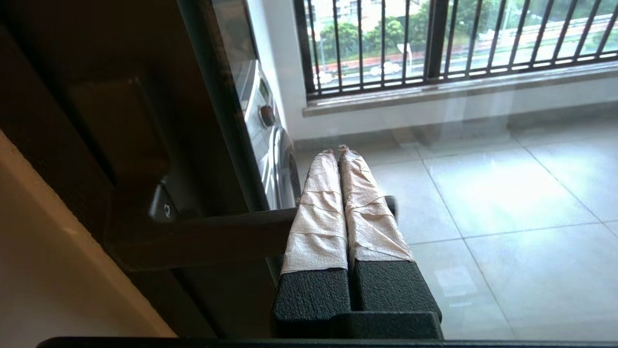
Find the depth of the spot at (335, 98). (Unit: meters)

2.248 meters.

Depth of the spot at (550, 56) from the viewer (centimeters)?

221.8 centimeters.

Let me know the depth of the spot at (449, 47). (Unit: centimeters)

219.4 centimeters.

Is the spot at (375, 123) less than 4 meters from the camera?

Yes.

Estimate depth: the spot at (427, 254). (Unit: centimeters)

141.2 centimeters.

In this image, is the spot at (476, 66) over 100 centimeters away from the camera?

Yes.

